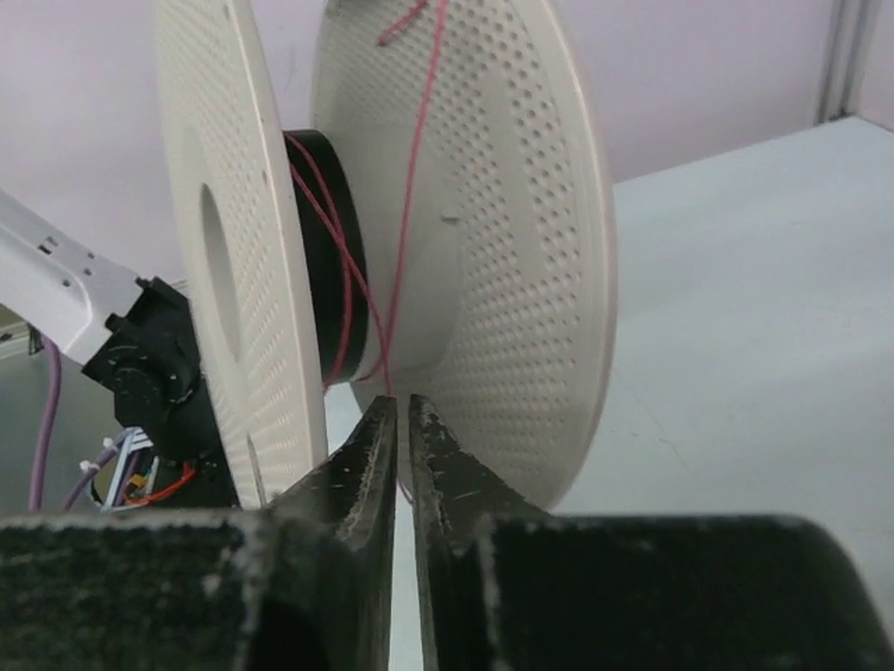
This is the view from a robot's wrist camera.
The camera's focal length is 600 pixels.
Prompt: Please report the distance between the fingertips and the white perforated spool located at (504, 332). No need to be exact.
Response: 3 cm.

